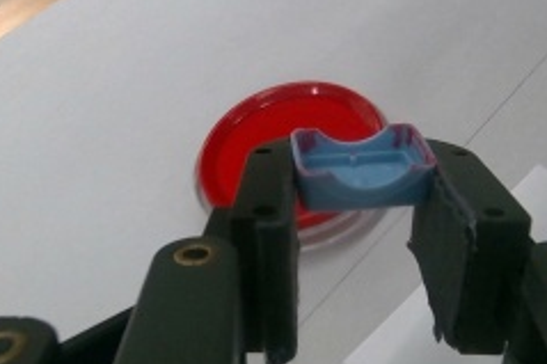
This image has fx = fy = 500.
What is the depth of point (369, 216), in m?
0.189
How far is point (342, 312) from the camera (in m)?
0.169
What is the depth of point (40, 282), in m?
0.200
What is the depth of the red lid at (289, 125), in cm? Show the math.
Actual size ≈ 7.1 cm
Edges: (198, 171), (356, 93)
Size in pixels = √((356 − 198)² + (171 − 93)²) = 176 px
Distance = focal length × actual size ÷ size in pixels = 500 × 7.1 ÷ 176 = 20.2 cm
